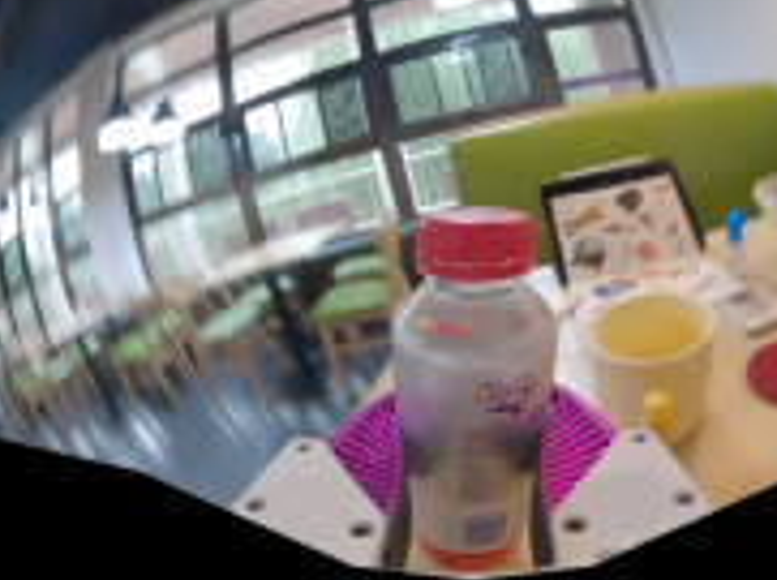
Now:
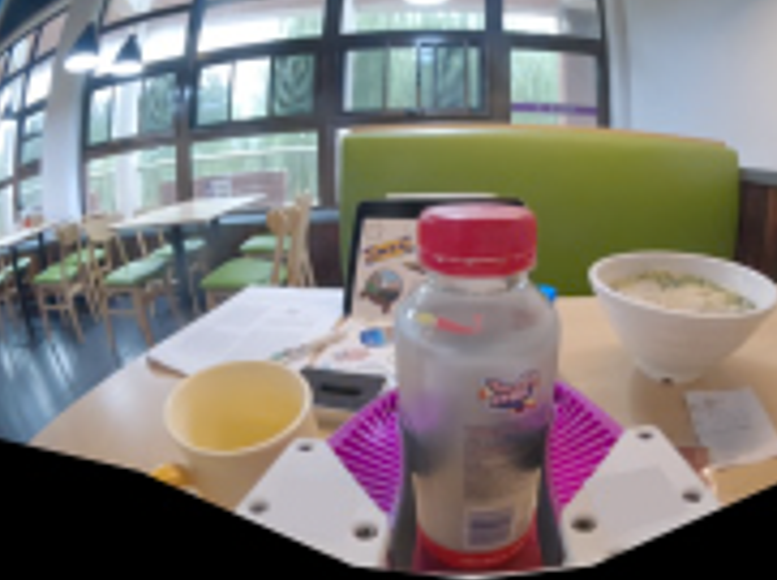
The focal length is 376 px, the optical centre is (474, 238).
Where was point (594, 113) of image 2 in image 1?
[639, 76]
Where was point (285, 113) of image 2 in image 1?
[344, 140]
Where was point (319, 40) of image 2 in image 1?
[359, 63]
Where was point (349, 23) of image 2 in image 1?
[383, 40]
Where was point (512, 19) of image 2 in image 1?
[539, 2]
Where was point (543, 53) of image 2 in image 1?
[570, 30]
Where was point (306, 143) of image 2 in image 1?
[367, 165]
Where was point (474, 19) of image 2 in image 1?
[502, 10]
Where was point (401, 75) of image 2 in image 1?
[449, 78]
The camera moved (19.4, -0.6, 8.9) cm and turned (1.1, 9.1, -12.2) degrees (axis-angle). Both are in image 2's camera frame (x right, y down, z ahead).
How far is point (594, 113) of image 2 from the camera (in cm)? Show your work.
In image 1: (639, 76)
Lens distortion: too large to triangulate
Depth by eye ≈ 289.9 cm
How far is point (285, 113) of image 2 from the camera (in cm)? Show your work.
In image 1: (344, 140)
Lens distortion: too large to triangulate
Depth by eye ≈ 260.2 cm
